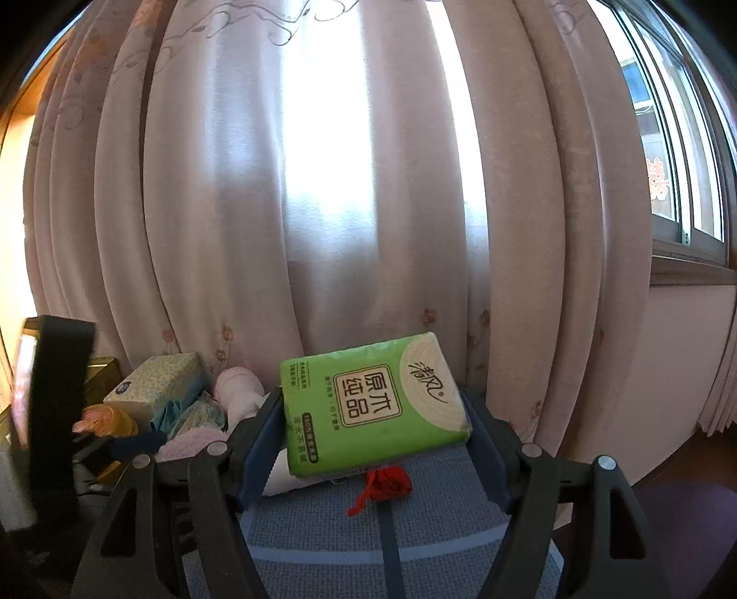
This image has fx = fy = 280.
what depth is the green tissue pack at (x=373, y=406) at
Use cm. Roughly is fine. approx. 10 cm
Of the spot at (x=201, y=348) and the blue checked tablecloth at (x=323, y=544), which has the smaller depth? the blue checked tablecloth at (x=323, y=544)
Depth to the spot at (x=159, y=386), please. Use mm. approx. 242 mm
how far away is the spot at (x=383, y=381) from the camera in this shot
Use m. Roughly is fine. approx. 0.10 m
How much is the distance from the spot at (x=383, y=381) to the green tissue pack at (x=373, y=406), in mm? approx. 10 mm
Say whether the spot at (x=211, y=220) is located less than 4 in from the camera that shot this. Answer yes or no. no
